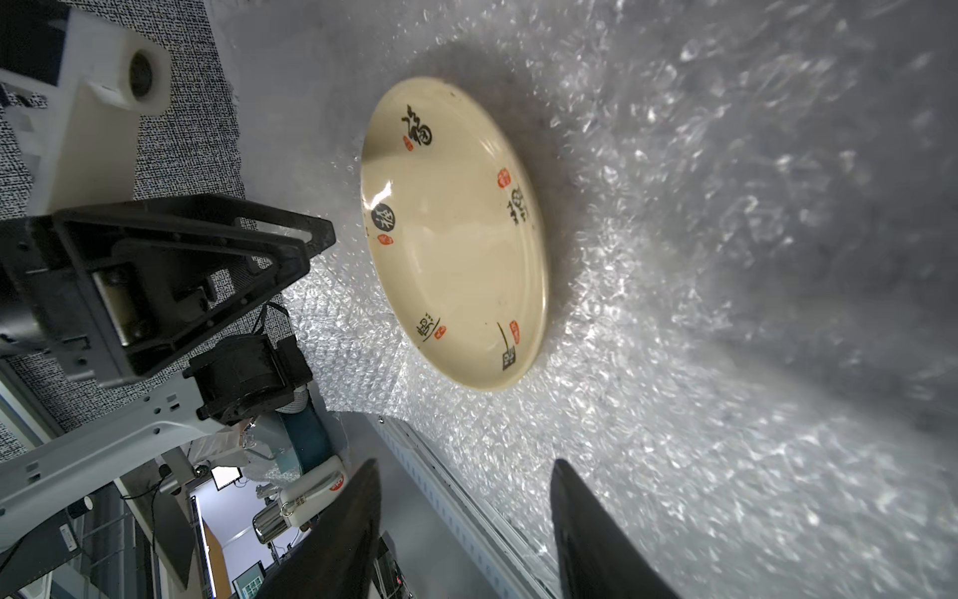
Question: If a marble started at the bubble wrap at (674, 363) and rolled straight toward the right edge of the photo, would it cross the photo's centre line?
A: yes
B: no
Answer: B

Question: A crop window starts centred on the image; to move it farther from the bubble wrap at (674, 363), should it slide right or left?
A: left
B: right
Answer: A

